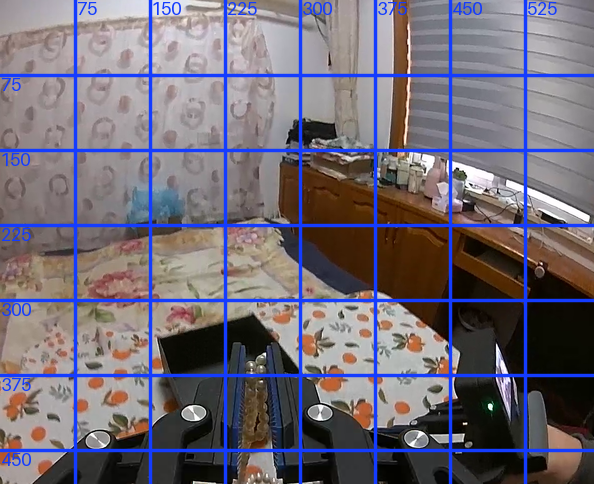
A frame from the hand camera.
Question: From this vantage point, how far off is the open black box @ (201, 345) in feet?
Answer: 1 ft

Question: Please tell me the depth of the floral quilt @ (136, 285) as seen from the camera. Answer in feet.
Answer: 3 ft

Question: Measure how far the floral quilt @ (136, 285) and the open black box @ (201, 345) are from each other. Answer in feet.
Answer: 3 ft

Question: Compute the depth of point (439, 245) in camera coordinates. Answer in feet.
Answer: 5 ft

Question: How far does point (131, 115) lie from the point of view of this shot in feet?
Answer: 6 ft

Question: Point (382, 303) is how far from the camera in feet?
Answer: 2 ft

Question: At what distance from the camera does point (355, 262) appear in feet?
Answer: 6 ft

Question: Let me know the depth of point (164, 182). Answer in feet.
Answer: 6 ft

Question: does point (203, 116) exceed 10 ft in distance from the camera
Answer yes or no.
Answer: no

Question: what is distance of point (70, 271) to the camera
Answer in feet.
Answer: 3 ft

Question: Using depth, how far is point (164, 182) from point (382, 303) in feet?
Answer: 6 ft

